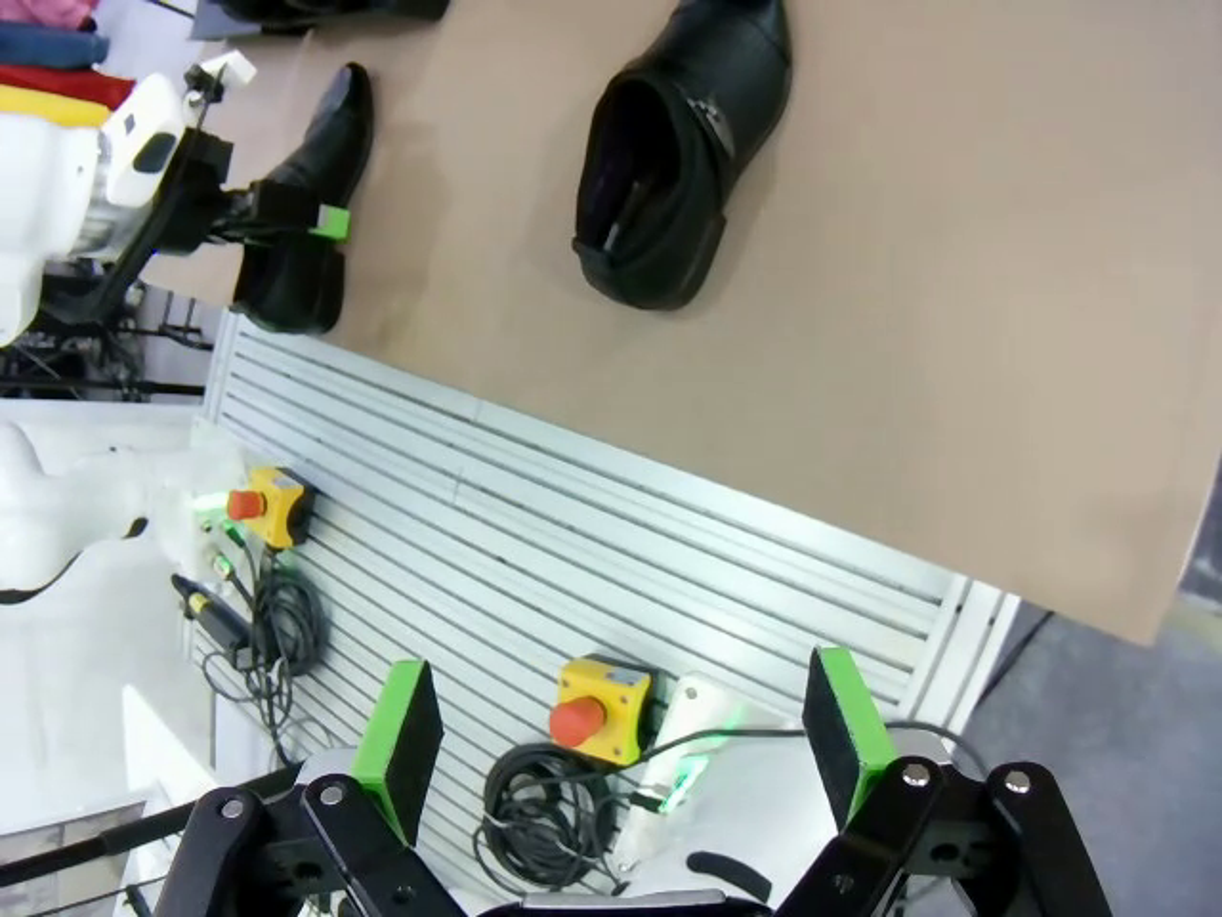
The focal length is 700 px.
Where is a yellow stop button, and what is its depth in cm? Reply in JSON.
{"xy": [589, 709], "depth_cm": 55.8}
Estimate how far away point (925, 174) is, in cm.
37.3
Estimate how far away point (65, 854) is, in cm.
35.5
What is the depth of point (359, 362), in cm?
77.8
